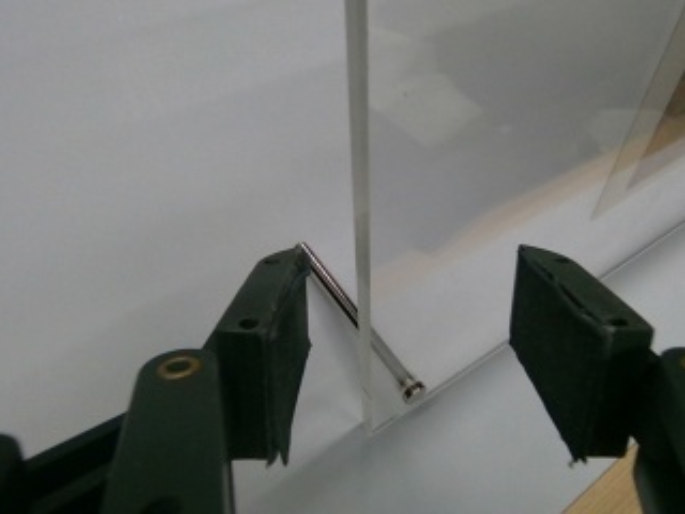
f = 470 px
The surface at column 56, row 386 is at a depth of 6 inches.
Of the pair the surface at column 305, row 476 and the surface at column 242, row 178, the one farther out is the surface at column 242, row 178.
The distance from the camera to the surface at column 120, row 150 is 8 inches.
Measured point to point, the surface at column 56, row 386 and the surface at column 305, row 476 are 3 inches apart.
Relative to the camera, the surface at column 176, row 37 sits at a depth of 9 inches.
